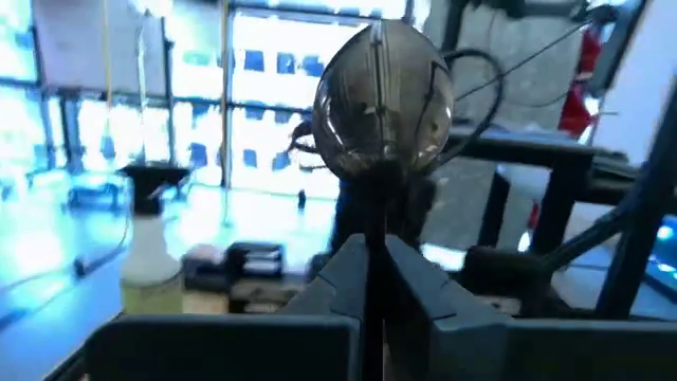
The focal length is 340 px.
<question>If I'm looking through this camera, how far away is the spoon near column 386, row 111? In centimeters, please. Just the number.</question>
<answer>10.0</answer>
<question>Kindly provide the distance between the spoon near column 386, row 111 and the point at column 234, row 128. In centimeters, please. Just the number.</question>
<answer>312.0</answer>
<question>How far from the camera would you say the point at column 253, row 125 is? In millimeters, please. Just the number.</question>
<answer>3006</answer>
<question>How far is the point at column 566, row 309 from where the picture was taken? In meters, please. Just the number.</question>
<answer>0.591</answer>
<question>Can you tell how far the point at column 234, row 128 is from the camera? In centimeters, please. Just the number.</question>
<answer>301.7</answer>
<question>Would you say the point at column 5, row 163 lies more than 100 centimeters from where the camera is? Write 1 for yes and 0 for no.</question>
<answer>1</answer>
